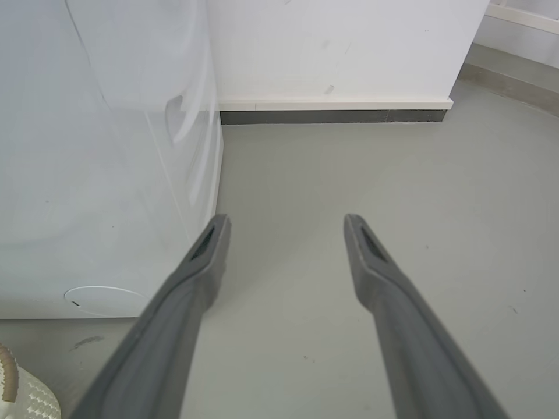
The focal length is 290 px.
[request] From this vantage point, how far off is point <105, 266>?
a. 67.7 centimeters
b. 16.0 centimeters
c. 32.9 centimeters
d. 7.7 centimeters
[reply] c
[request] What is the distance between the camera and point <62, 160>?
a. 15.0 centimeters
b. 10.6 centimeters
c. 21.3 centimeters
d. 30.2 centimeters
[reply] c
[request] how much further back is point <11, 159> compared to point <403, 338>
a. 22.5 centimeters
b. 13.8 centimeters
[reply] b
